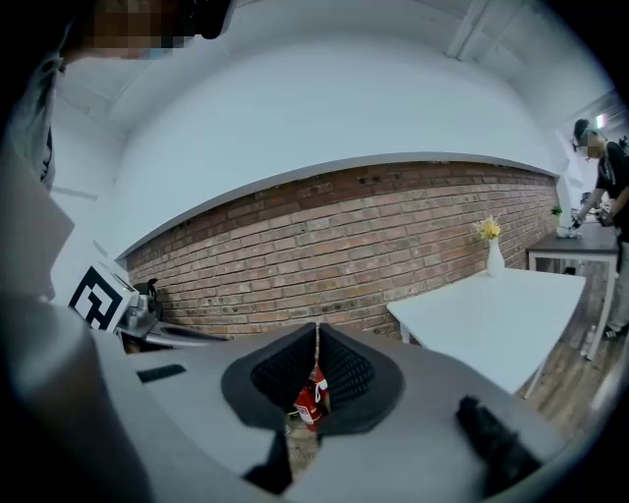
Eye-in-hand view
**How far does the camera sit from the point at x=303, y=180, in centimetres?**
72.9 cm

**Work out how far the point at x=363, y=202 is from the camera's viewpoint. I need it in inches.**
27.7 in

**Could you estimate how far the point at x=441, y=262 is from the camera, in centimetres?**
66.6 cm

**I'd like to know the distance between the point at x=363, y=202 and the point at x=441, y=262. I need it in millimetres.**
540 mm

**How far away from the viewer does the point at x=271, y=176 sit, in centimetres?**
59.3 cm

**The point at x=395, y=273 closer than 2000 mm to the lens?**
yep

